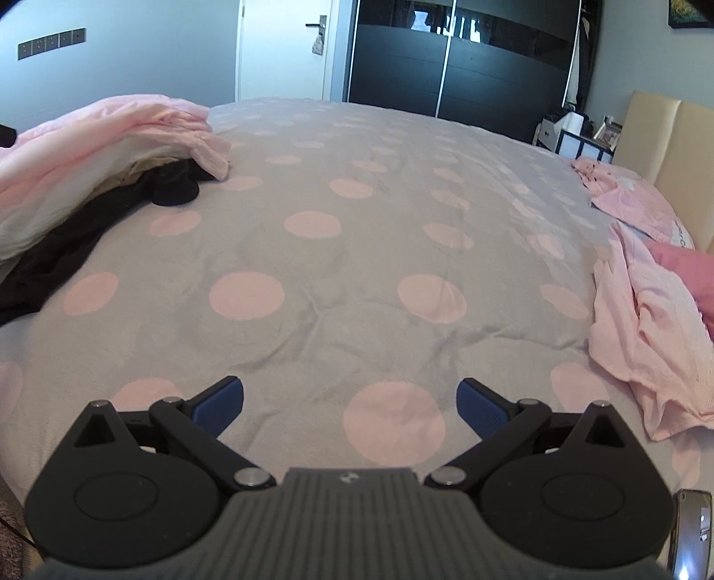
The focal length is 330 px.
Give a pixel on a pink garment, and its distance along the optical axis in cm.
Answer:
(112, 121), 32.2 cm

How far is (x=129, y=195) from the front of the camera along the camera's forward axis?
0.376 meters

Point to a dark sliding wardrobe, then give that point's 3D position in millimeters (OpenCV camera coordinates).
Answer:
(460, 63), at (755, -1659, 1798)

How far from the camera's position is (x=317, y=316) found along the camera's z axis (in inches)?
11.24

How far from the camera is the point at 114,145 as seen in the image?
13.21 inches

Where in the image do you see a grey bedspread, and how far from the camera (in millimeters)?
[357,188], 520 millimeters

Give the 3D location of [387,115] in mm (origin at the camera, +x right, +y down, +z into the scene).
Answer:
(142, -749, 1196)

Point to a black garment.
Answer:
[63, 254]

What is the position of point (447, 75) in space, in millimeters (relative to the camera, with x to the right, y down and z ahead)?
(671, -1590, 1883)

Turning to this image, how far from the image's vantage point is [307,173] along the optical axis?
1.798 feet

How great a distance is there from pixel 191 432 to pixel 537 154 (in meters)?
1.471

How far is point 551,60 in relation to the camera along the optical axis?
1543mm

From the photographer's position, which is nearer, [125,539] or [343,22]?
[125,539]

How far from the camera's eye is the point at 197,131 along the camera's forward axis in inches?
18.19

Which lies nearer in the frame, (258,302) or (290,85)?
(258,302)

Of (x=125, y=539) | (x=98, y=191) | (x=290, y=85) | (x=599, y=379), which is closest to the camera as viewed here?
(x=125, y=539)

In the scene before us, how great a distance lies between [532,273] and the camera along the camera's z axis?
0.385 meters

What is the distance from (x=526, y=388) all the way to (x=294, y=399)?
188 mm

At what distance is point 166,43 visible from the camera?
1395mm

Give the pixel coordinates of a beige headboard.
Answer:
(661, 134)

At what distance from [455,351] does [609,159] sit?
176.0 cm

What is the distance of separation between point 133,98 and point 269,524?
25.16 inches
